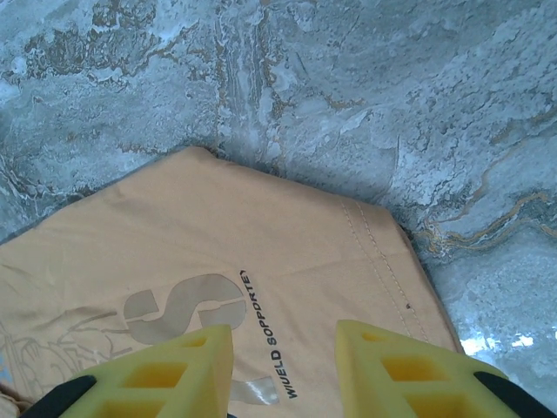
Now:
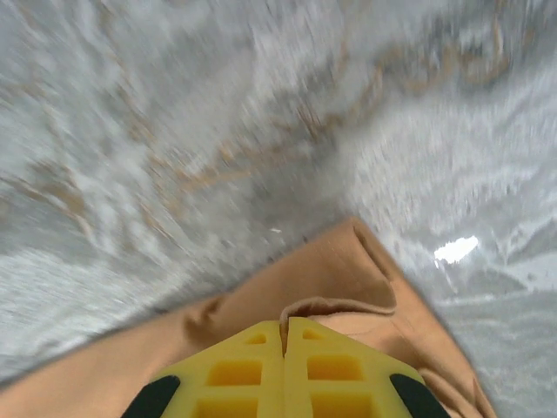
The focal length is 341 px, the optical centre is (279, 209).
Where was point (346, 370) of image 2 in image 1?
on the gripper
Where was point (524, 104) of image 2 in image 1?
out of view
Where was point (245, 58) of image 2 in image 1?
[387, 166]
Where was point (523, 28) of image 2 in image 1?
out of view
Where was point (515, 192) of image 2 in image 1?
out of view
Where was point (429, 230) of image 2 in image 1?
[530, 368]
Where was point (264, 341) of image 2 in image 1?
on the gripper
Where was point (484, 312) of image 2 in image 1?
out of view
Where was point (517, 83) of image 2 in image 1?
out of view
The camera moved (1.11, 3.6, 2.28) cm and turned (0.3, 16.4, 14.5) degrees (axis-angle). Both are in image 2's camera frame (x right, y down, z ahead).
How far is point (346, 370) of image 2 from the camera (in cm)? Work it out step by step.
In image 1: it moves with the camera, so can't triangulate
Depth by eye ≈ 7.2 cm
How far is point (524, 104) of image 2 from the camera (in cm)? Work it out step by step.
In image 1: out of view, so can't triangulate
Depth by eye ≈ 13.0 cm
